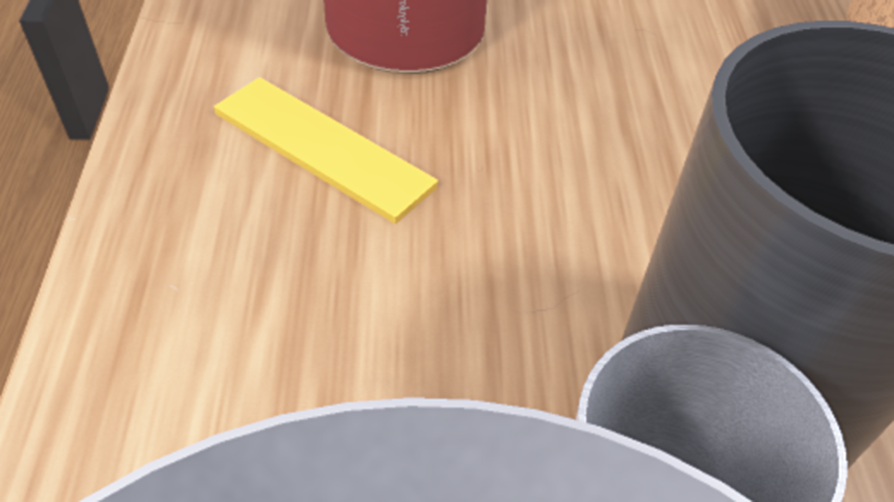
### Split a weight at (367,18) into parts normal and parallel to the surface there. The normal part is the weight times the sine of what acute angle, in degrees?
About 0°

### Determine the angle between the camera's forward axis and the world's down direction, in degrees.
About 41°

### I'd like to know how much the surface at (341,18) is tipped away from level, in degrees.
About 90°

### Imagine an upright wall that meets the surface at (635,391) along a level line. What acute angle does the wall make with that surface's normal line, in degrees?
About 87°

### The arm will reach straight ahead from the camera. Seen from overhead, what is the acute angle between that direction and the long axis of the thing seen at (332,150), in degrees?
About 55°

